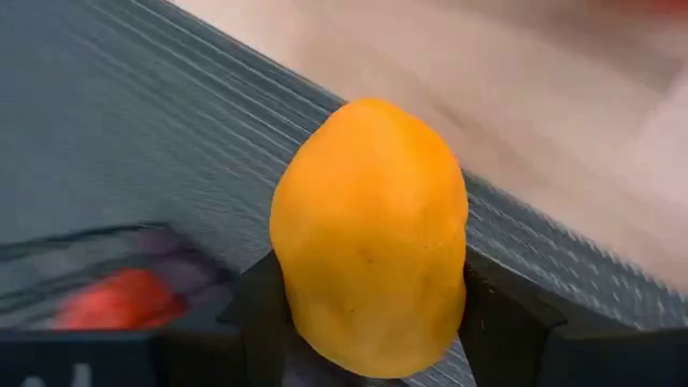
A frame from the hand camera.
**Question:** Are the camera and the spot at pixel (54,253) separated by more than 22 in? Yes or no?
**Answer:** no

**Question:** Find the depth of the spot at pixel (501,174). Use a full sentence.
**Answer:** From the lens, the spot at pixel (501,174) is about 7 in away.

**Question:** Which is farther away in this picture, the spot at pixel (185,233) or the spot at pixel (673,278)? Use a full sentence.
**Answer:** Of the spot at pixel (185,233) and the spot at pixel (673,278), the one farther from the camera is the spot at pixel (185,233).

